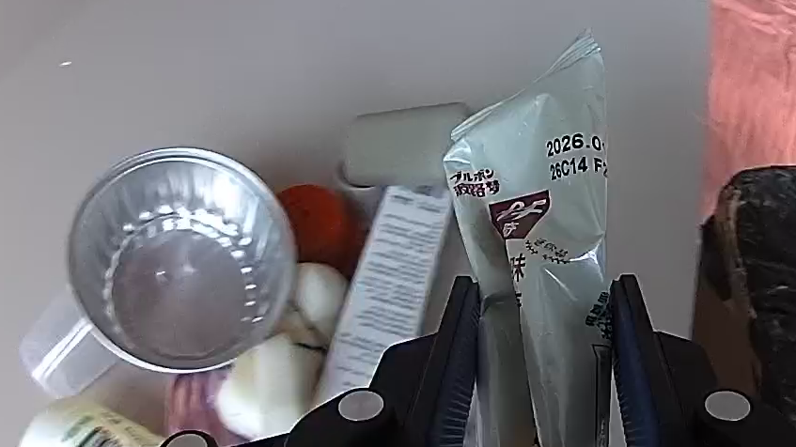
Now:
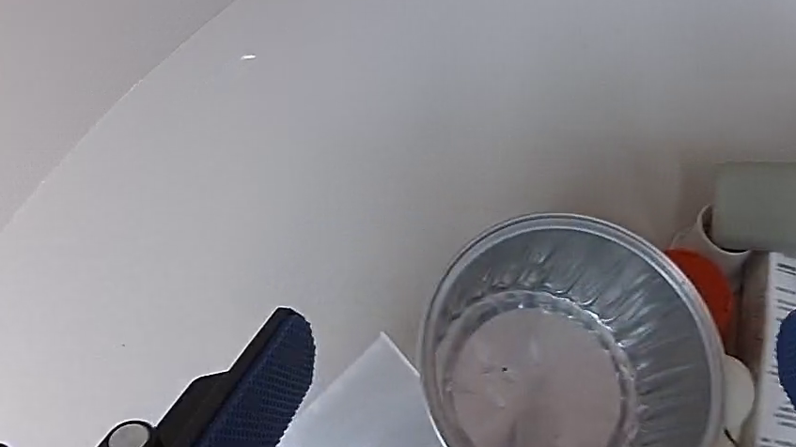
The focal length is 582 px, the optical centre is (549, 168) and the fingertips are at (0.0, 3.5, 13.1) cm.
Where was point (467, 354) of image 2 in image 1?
[136, 260]
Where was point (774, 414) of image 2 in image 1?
[358, 315]
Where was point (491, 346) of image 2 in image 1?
[153, 257]
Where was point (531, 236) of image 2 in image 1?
[159, 167]
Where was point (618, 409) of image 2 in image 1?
[236, 305]
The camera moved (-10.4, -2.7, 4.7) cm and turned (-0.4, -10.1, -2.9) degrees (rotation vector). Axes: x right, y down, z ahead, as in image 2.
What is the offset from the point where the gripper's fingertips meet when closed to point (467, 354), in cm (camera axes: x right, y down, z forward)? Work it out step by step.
Match in image 1: (136, 260)
Lens distortion: too large to triangulate
Depth ~ 16.2 cm
Right of the camera ~ -2.4 cm
Down from the camera ~ 5.4 cm
Offset = (right, down, depth) - fingertips = (-2.4, 5.4, 16.2) - (0.0, 3.5, 13.1) = (-2.4, 1.9, 3.1) cm
Is that point where the fingertips would close? no
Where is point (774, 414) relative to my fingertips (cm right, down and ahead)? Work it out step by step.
Match in image 1: (358, 315)
Lens distortion: too large to triangulate
Depth ~ 15.4 cm
Right of the camera ~ 6.8 cm
Down from the camera ~ 7.4 cm
Offset = (right, down, depth) - fingertips = (6.8, 7.4, 15.4) - (0.0, 3.5, 13.1) = (6.8, 3.9, 2.3) cm
Is that point where the fingertips would close? no
